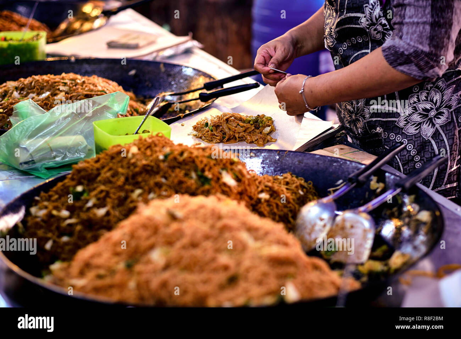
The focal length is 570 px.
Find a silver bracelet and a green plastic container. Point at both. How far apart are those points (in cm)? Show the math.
Silver bracelet: pixel (304, 97), depth: about 120.9 cm
Green plastic container: pixel (124, 127), depth: about 114.2 cm
Gap in the image plane: about 37.7 cm
Depth gap = 120.9 - 114.2 = 6.7 cm
Distance = sqrt(gap in the image plane^2 + depth gap^2) = sqrt(37.7^2 + 6.7^2) = 38.3 cm
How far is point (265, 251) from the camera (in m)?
0.772
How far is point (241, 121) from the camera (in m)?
1.342
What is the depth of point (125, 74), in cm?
167.5
